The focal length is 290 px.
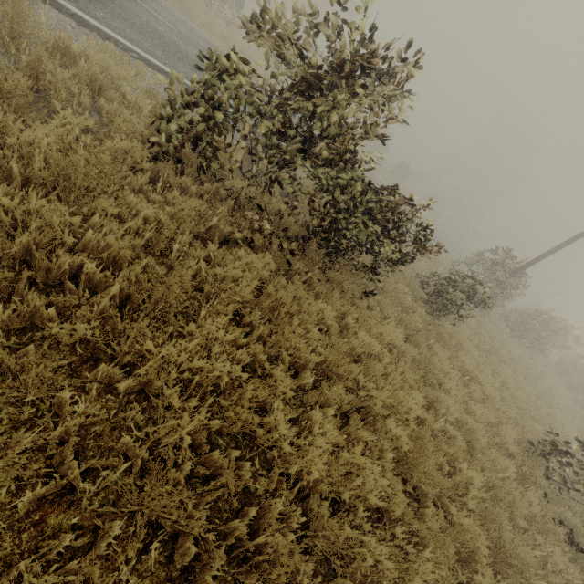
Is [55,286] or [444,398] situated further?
[444,398]

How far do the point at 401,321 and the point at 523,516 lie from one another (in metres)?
4.18

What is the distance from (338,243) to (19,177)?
448cm

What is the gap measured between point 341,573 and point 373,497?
0.72 metres

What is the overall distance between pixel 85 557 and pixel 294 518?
1729 mm

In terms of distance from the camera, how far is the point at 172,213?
3.90 meters

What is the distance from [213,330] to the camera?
9.43ft

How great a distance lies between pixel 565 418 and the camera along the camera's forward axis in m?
14.1

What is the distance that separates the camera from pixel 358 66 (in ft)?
12.9

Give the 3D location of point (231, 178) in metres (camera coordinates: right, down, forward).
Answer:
(-1.16, -2.18, 5.60)

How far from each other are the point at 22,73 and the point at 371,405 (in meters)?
6.17

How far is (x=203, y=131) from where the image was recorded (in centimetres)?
436

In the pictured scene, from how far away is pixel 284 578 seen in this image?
7.06ft

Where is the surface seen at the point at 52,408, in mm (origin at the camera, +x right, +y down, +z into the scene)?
(-1810, 879, 2207)

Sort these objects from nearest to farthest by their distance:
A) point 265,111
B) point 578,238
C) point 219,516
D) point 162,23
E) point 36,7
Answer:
point 219,516, point 265,111, point 36,7, point 162,23, point 578,238

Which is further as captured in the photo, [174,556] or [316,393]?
[316,393]

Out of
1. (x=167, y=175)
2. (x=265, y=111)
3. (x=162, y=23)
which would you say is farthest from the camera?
(x=162, y=23)

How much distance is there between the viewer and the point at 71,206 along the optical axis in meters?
3.21

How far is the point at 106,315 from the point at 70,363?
489 mm

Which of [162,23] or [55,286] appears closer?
[55,286]

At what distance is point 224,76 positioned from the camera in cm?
363

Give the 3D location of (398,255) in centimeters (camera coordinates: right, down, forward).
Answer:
(211, -72, 580)
